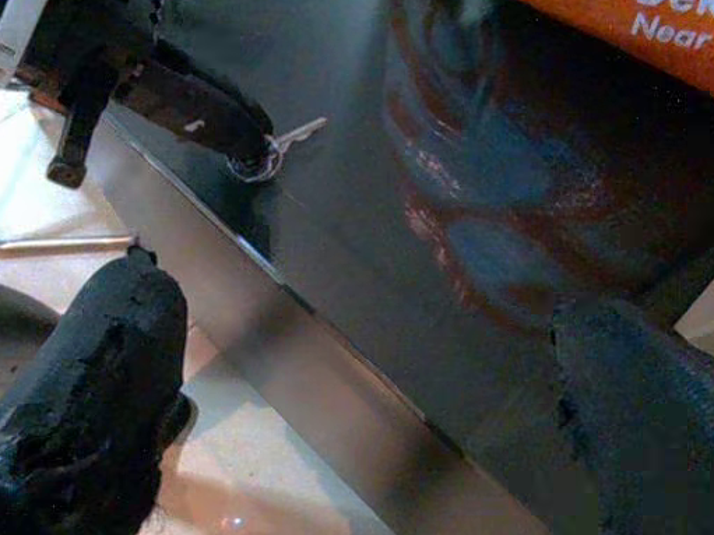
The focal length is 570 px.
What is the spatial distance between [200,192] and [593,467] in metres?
0.23

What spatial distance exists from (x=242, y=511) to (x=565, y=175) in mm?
585

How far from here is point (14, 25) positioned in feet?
0.52

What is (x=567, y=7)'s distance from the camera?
0.31 m

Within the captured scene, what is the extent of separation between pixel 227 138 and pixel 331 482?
550mm

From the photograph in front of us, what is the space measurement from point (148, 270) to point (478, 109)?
0.820ft

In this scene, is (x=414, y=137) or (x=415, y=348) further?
(x=414, y=137)

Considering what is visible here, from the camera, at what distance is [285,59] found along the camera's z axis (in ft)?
1.05

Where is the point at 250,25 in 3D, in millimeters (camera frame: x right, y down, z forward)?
(-64, -145, 334)

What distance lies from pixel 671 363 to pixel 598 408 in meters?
0.02

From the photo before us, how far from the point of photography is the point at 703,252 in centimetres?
26.2

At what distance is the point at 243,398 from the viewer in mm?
742

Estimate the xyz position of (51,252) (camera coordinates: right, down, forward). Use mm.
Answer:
(-446, -22, 801)

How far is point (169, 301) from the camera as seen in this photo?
0.09m

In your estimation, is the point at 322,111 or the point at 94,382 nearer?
the point at 94,382

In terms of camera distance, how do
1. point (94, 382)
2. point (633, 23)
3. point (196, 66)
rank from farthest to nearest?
point (633, 23)
point (196, 66)
point (94, 382)

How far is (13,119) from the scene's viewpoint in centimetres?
90.3

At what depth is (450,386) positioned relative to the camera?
236 mm

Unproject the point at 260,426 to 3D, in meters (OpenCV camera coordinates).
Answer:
(-0.125, 0.206, 0.728)

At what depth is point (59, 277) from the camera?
2.578 feet

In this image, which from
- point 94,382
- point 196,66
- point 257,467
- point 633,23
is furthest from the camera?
point 257,467

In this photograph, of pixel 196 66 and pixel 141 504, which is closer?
pixel 141 504

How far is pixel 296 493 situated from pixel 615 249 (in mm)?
554
